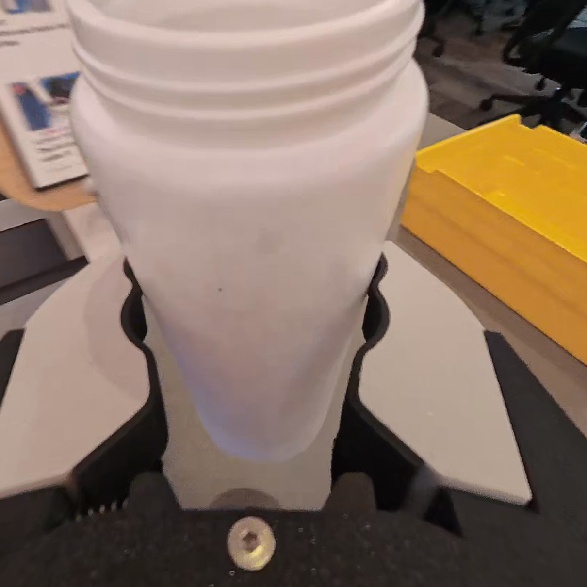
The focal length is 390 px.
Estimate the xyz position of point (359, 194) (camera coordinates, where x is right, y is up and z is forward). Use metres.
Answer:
(0.011, 0.018, 0.069)

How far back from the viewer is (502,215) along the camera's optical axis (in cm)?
40.5

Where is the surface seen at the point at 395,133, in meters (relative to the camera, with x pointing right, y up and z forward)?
(0.017, 0.027, 0.066)

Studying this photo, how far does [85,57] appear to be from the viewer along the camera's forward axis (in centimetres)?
5.4

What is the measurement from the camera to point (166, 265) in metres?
0.079

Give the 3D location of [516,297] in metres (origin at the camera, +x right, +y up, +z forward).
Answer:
(0.234, -0.001, 0.445)

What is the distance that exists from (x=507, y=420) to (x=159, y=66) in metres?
0.080

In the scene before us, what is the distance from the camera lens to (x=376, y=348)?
0.086 metres

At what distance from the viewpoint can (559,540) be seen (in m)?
0.059

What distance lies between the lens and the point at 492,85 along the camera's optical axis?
2.571 meters

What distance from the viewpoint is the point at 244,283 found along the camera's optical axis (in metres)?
0.079

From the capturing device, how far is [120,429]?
2.58 inches

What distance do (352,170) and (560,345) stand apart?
1.497 ft

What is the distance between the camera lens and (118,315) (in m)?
0.088
